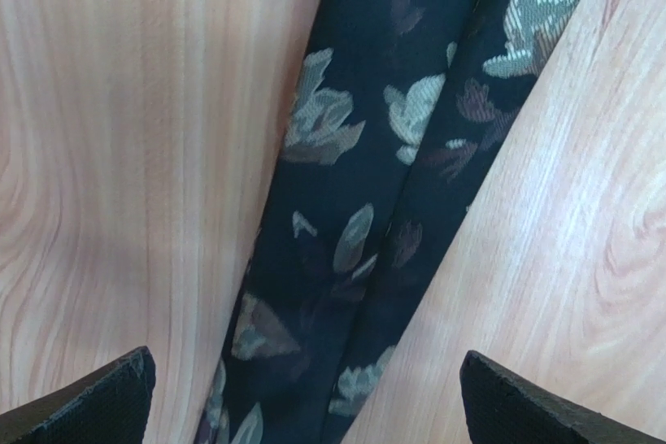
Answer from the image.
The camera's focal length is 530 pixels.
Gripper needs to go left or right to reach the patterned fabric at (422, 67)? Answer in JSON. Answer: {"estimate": "right"}
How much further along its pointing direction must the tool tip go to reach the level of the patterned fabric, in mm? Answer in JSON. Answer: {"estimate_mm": 39}
